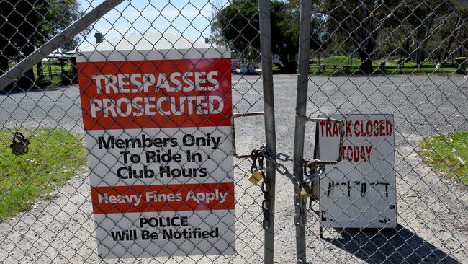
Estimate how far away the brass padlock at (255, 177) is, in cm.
242.0
